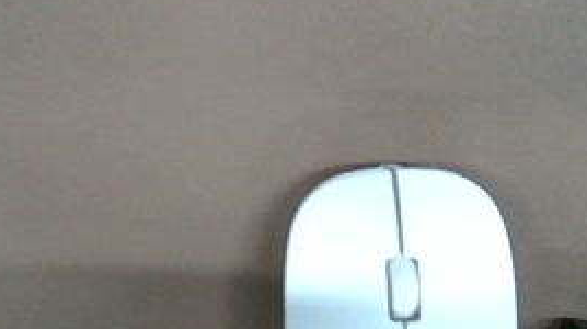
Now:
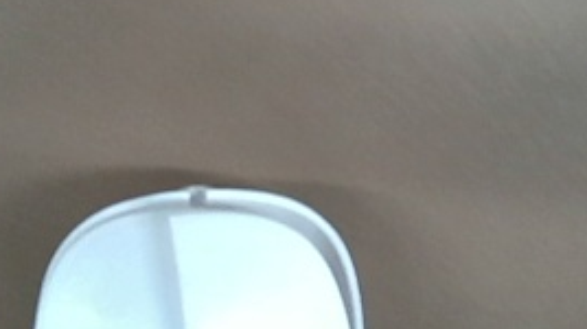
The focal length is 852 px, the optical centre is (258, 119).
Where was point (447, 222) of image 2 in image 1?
[455, 131]
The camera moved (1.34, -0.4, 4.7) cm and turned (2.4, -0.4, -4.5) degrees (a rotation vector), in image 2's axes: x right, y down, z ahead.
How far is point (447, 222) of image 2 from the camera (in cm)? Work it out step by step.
Same point in image 1: (455, 131)
Lens distortion: small
With the camera's turn undone = (455, 131) rotated by (-2.4, 0.4, 4.5) degrees = (459, 182)
Shift in y = 182 − 222 = -40 px
Pixels from centre = 182 − 119 = 63 px
Depth = (focal length × move down − pixels from centre × move ahead) / shift = (852 × (-0.4) − 63 × 4.7) / (-40) = (-340.8 − 296.1) / (-40) = -636.9 / (-40) = 15.9 cm
